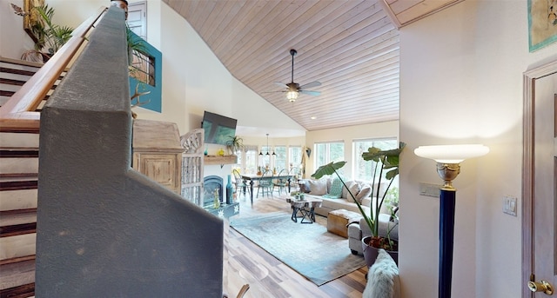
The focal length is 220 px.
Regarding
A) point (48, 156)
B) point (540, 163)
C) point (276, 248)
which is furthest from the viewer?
point (276, 248)

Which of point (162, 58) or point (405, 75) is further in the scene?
point (162, 58)

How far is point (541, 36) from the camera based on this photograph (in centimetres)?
117

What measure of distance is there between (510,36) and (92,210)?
2230 millimetres

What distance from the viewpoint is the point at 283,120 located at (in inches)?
284

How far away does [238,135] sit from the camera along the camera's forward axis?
8.95m

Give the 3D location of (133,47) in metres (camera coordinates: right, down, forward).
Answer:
(-1.65, -1.16, 2.51)

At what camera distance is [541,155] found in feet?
3.76

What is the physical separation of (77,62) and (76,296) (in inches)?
20.4

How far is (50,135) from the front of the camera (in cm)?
39

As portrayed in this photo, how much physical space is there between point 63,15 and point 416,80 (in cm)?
587

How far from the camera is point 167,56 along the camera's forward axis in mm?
4535

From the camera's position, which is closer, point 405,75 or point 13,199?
point 13,199

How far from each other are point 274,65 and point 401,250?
422 centimetres

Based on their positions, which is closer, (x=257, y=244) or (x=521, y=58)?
(x=521, y=58)

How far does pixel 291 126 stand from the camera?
7.52 meters

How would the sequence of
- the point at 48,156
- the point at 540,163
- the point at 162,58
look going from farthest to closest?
the point at 162,58, the point at 540,163, the point at 48,156

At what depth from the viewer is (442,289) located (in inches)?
61.8

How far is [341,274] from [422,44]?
9.37ft

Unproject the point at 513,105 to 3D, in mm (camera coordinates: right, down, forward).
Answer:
(1473, -273, 1384)

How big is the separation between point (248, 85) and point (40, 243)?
20.4 feet

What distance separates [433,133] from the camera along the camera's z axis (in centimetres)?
189

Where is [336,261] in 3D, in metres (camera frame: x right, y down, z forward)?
(0.88, 1.70, 3.33)
